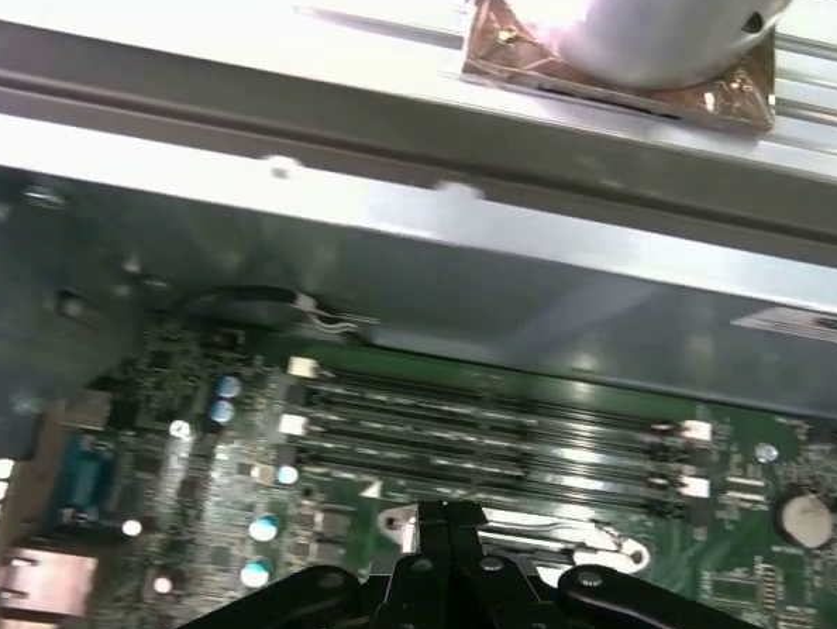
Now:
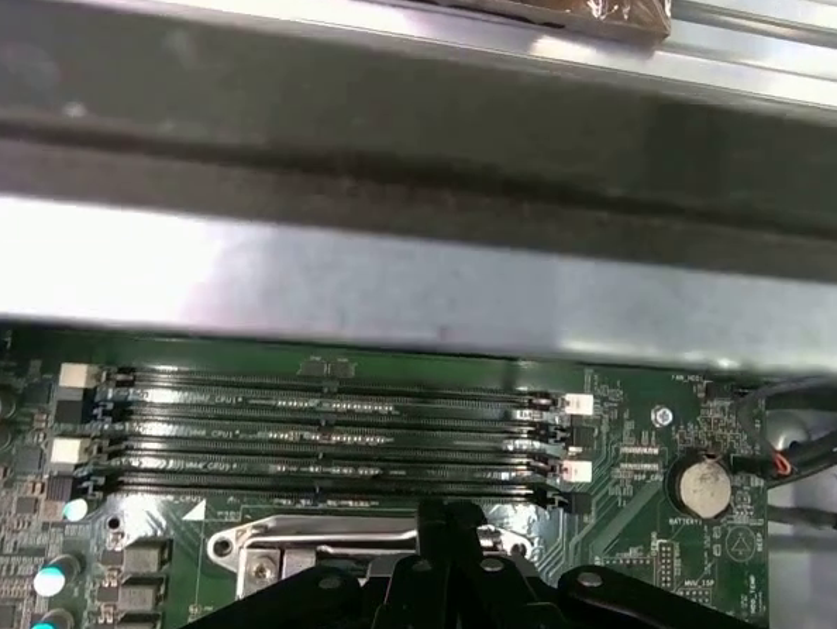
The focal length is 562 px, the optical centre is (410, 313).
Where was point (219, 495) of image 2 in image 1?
[391, 479]
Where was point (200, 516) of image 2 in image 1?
[375, 494]
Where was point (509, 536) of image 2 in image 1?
[630, 543]
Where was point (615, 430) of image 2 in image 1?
[723, 461]
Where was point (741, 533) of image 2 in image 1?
out of view
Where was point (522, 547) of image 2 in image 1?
[639, 554]
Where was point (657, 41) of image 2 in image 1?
[761, 133]
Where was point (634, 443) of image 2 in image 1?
[741, 474]
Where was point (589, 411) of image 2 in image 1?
[706, 436]
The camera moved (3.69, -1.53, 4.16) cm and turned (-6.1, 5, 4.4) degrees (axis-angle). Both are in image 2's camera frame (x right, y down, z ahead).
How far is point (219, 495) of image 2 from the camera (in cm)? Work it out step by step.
In image 1: (391, 479)
Lens distortion: small
Corrected for the turn = (391, 479) rotated by (6.1, -5, -4.4) degrees = (353, 419)
Disparity in x = 353 − 219 = 134 px
Pixels from centre = 353 − 410 = -57 px
Depth = (focal length × move right − pixels from centre × move ahead) ÷ disparity = (562 × 3.69 − (-57) × 4.16) ÷ 134 = (2073.78 − (-237.12)) ÷ 134 = 2310.9 ÷ 134 = 17.2 cm
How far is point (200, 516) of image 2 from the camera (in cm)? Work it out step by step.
In image 1: (375, 494)
Lens distortion: small
Corrected for the turn = (375, 494) rotated by (6.1, -5, -4.4) degrees = (339, 435)
Disparity in x = 339 − 200 = 139 px
Pixels from centre = 339 − 410 = -71 px
Depth = (focal length × move right − pixels from centre × move ahead) ÷ disparity = (562 × 3.69 − (-71) × 4.16) ÷ 139 = (2073.78 − (-295.36)) ÷ 139 = 2369.14 ÷ 139 = 17.0 cm
